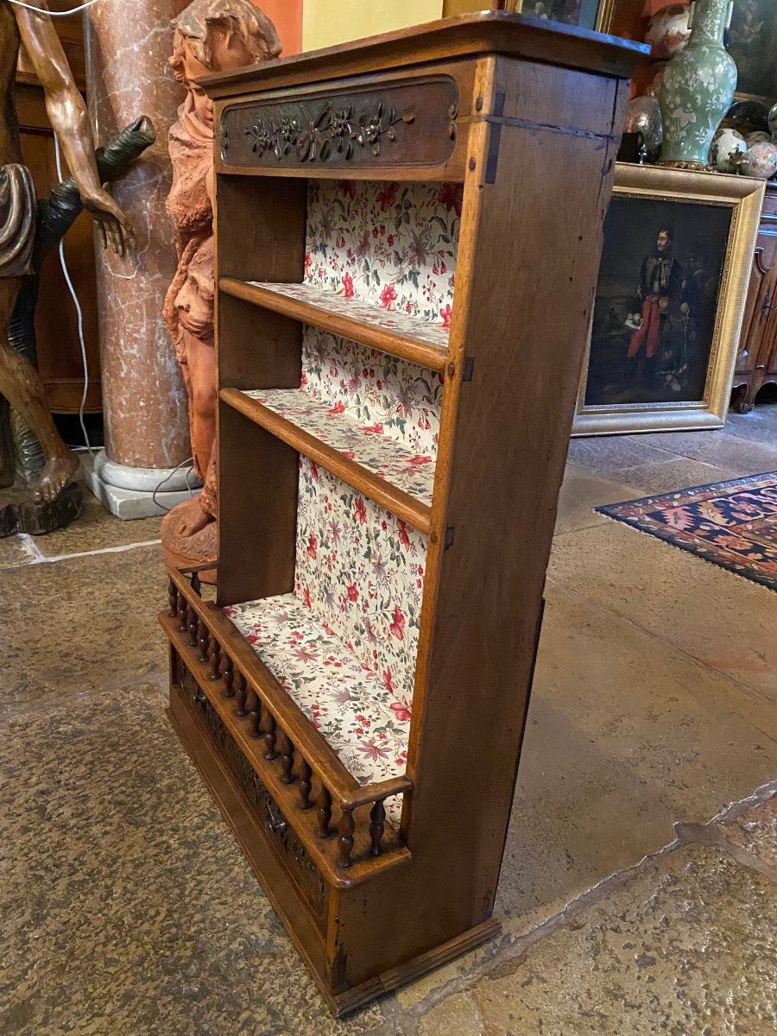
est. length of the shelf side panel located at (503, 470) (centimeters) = 82.0
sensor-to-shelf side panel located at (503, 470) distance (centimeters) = 106.3
